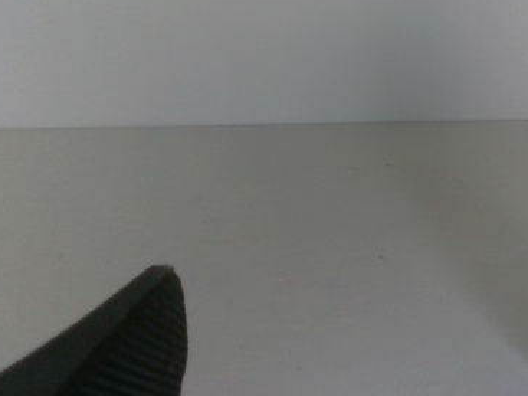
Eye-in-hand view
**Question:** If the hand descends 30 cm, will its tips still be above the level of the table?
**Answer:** No.

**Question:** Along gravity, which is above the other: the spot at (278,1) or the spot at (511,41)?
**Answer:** The spot at (278,1).

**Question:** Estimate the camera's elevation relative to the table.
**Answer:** 25.5 cm.

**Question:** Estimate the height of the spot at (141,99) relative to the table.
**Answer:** 2.3 cm.

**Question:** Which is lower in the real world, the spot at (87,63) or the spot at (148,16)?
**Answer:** The spot at (87,63).

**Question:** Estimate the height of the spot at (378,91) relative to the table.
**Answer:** 2.7 cm.

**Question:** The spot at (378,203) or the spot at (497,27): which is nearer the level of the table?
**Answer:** The spot at (378,203).

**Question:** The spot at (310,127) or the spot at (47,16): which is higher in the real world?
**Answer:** The spot at (47,16).

